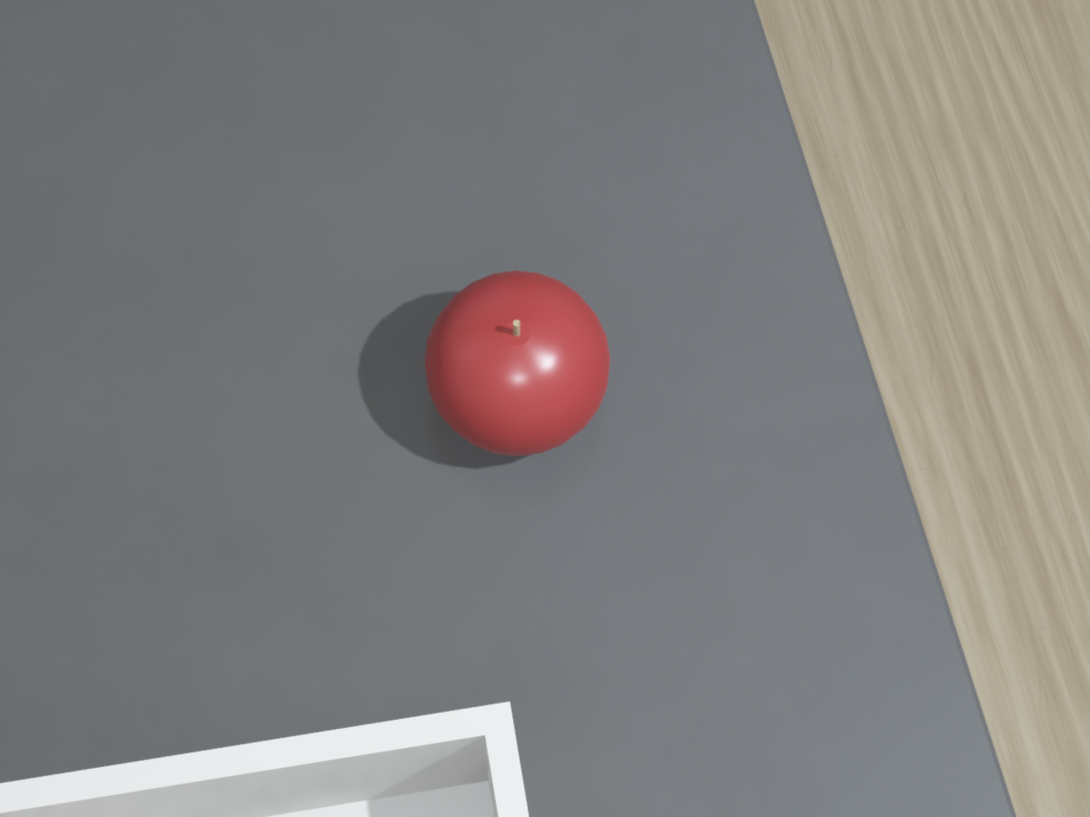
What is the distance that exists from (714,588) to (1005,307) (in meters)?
0.83

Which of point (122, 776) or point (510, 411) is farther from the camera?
point (510, 411)

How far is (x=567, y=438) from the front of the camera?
3.747ft

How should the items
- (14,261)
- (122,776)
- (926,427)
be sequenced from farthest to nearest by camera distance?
1. (926,427)
2. (14,261)
3. (122,776)

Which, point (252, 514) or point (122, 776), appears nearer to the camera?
point (122, 776)

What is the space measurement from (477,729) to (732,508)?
6.26 inches

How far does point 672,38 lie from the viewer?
123.1 cm

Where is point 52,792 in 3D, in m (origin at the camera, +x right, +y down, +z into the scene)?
(-0.169, 0.132, 1.052)

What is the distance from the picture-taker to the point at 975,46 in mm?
2007

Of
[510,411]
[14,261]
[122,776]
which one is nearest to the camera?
[122,776]

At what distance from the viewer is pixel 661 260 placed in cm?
119.9

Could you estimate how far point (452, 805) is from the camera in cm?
112.4

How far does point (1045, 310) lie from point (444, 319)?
2.898 feet

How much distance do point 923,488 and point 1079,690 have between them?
156 mm

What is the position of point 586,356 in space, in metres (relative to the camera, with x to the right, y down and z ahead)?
(0.015, -0.019, 1.128)

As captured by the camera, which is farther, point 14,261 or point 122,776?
point 14,261

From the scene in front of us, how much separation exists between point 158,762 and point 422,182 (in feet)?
0.90

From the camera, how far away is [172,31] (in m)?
1.23

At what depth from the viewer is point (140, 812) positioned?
108.4 cm

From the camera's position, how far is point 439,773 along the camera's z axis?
1.10m

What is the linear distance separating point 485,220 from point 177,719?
0.23 metres

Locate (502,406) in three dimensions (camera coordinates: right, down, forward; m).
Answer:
(-0.015, -0.001, 1.121)

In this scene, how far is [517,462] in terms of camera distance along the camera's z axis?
1.17 meters
